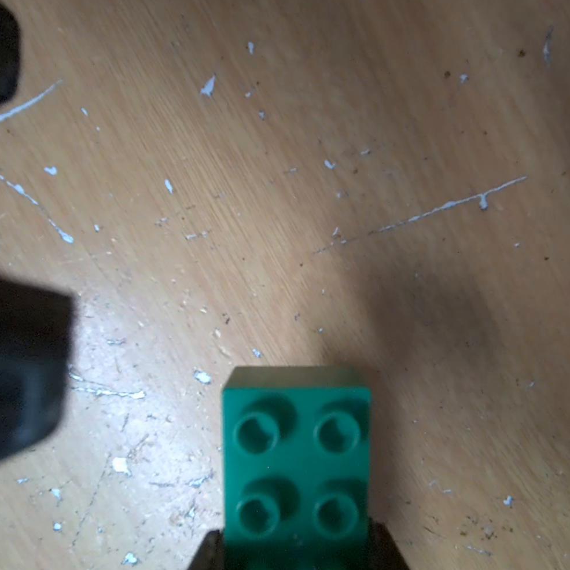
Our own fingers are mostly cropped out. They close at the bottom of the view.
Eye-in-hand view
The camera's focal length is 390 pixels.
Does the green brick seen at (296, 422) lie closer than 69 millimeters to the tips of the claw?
yes

